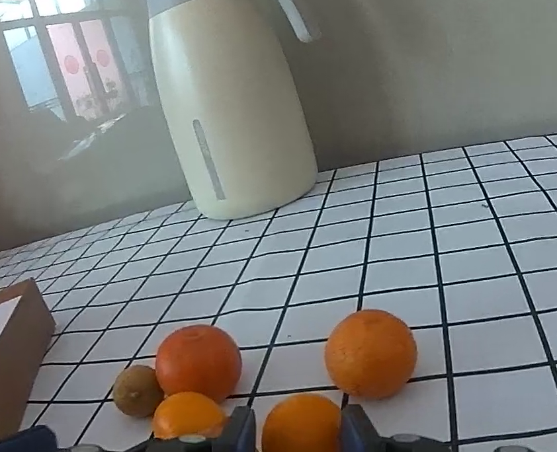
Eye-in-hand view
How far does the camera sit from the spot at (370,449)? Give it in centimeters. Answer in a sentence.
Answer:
Judging by eye, the spot at (370,449) is 9.5 cm from the camera.
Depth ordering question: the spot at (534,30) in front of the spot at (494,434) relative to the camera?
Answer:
no
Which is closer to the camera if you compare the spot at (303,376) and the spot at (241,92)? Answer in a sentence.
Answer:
Measured from the camera, the closer of the spot at (303,376) and the spot at (241,92) is the spot at (303,376).
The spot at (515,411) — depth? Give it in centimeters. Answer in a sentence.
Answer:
The camera sees the spot at (515,411) at a depth of 17.0 cm.
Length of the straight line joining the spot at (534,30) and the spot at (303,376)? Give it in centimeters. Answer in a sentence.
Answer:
The real-world distance between the spot at (534,30) and the spot at (303,376) is approximately 45.9 cm.
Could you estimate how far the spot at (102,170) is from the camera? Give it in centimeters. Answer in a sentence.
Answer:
The camera is separated from the spot at (102,170) by 65.6 cm.
